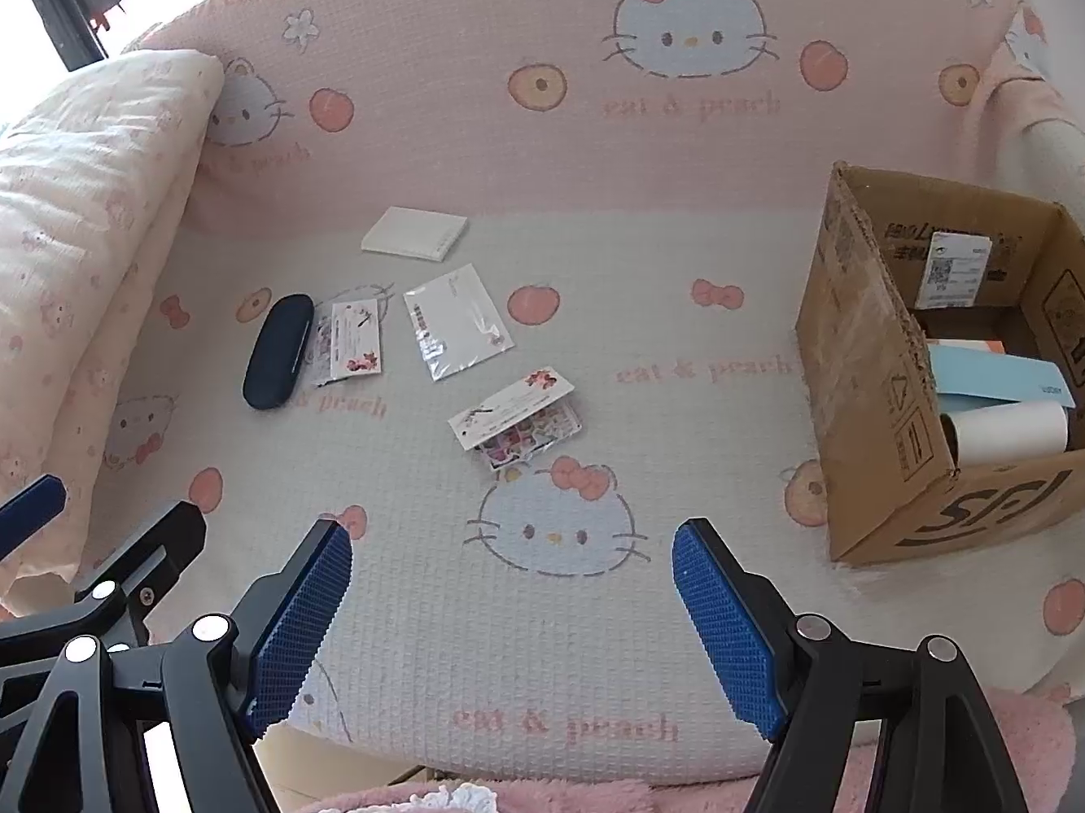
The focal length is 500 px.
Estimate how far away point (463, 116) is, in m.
0.55
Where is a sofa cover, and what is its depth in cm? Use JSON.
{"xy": [670, 166], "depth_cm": 54.3}
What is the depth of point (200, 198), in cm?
63.0
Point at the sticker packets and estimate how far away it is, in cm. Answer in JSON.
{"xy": [519, 420], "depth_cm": 42.9}
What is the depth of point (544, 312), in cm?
51.8
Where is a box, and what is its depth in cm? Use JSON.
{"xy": [881, 410], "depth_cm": 24.3}
